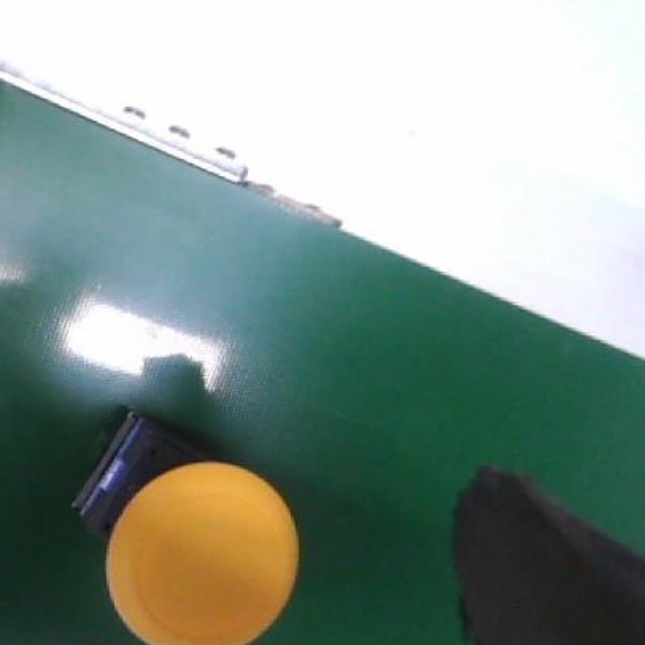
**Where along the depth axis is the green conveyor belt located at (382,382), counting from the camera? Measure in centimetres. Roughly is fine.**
24 cm.

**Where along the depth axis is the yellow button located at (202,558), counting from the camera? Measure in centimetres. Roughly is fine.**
16 cm.

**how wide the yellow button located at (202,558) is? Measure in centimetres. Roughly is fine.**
4 cm.

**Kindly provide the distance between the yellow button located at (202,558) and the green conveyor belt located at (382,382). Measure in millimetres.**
100 mm.

